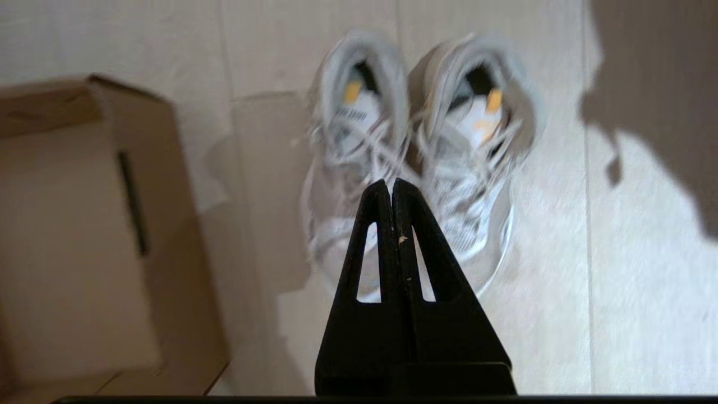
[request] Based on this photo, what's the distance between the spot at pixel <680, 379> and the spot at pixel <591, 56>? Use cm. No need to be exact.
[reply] 39 cm
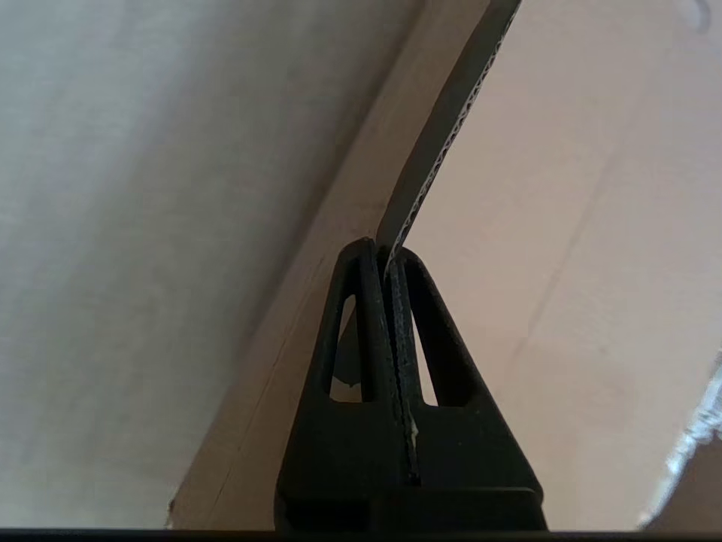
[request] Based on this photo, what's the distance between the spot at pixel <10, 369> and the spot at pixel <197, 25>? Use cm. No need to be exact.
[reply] 21 cm
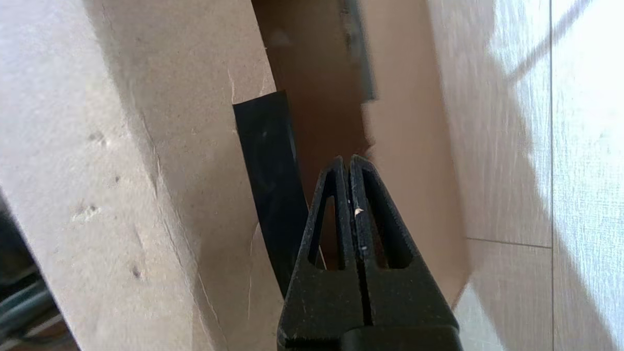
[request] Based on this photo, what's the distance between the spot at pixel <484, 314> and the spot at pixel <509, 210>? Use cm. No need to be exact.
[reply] 12 cm
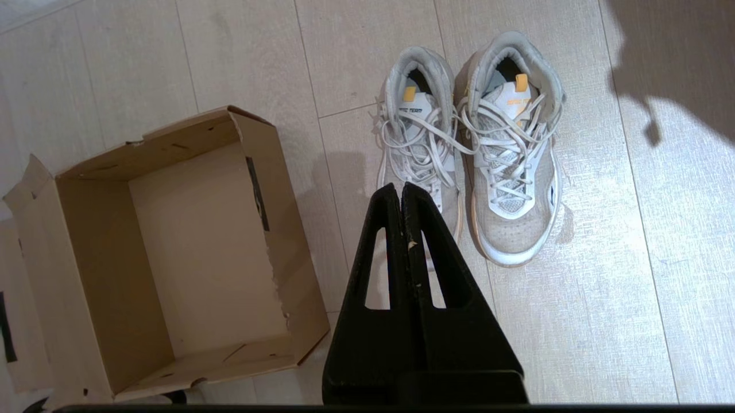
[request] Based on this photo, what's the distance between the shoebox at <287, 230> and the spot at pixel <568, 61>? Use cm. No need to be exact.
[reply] 44 cm
